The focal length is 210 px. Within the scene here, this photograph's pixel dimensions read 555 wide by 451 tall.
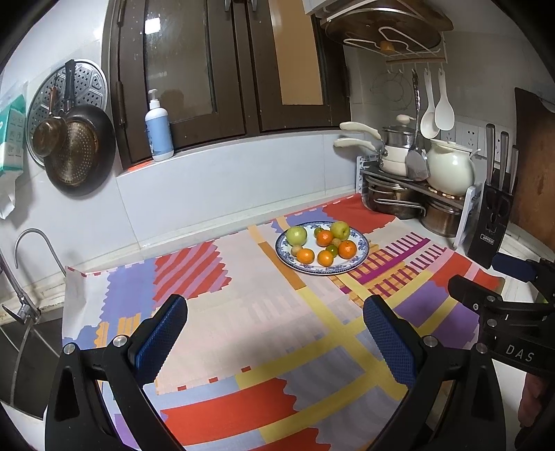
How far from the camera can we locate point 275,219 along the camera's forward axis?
2.038 ft

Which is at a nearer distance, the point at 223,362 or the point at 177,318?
the point at 177,318

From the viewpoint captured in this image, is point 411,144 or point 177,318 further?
point 411,144

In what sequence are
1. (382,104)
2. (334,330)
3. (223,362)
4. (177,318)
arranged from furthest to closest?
1. (382,104)
2. (334,330)
3. (223,362)
4. (177,318)

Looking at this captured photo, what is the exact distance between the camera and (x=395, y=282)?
0.365 metres

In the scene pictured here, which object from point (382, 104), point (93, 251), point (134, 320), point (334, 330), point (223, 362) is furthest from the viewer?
point (382, 104)

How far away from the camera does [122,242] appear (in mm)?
473

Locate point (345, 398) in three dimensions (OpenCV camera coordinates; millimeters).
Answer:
(88, 203, 198)

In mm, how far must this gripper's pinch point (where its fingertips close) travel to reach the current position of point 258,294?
270

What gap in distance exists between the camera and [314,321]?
12.63 inches

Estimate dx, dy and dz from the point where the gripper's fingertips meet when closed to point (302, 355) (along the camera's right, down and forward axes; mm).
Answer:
(40, 136, 137)

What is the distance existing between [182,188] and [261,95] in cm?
34.7

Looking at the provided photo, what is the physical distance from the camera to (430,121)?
1.423ft

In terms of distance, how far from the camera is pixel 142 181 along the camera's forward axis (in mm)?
440

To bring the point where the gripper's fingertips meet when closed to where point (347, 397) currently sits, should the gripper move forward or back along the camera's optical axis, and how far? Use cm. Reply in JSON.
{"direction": "forward", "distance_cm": 6.8}

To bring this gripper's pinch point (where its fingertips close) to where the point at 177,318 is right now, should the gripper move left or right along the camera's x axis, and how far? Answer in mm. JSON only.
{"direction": "left", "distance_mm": 48}

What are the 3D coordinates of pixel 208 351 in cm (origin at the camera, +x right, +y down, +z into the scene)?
(-10.2, 17.9, 28.4)

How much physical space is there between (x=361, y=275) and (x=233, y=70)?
62.1cm

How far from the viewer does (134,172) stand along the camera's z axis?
421 millimetres

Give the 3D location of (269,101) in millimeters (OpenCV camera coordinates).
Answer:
(-16, -396, 540)

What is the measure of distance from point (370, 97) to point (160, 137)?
0.670m

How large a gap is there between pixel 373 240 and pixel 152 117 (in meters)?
0.623

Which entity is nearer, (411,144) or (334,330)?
(334,330)

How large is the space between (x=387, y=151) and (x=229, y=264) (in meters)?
0.553

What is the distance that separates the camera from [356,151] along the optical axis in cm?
65.9

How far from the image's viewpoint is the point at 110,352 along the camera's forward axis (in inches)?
2.07

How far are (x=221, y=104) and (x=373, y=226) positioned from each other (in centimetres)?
54.9
